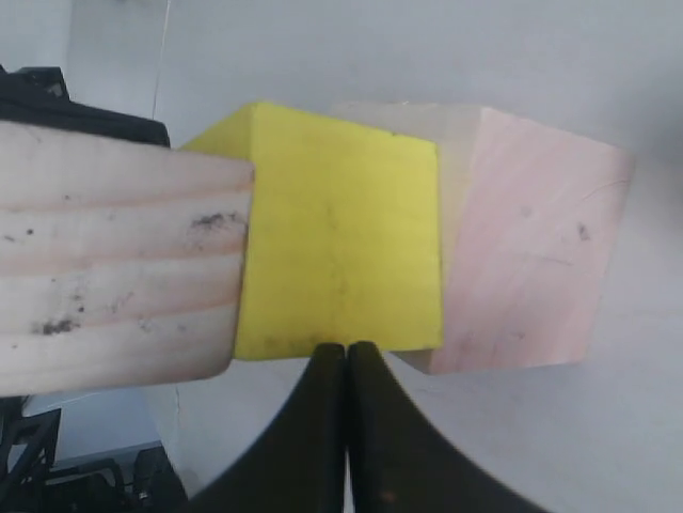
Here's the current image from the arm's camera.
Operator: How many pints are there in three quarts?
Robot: Six pints
Operator: How far away does the surface at column 266, row 406 sit from the point where this was shot in cm? No need to be exact. Number only.
Robot: 41
Operator: More than 10 centimetres between the camera and the yellow cube at column 342, row 257? True or false?
Robot: True
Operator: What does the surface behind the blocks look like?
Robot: It is a plain, light grey surface.
Operator: Of the surface at column 69, row 479 and the surface at column 81, row 345, which is a longer way from the camera?
Robot: surface at column 69, row 479
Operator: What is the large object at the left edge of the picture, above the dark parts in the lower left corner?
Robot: It is a pale wooden piece with visible grain and dark marks.
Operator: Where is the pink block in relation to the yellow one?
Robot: Next to it, on the right
Operator: Taking the surface at column 461, row 170 as the closer one, how much farther is the surface at column 82, row 94 in cm? No need to be exact. Number only.
Robot: 122
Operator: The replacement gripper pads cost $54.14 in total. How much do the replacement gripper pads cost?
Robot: The replacement gripper pads cost $54.14.
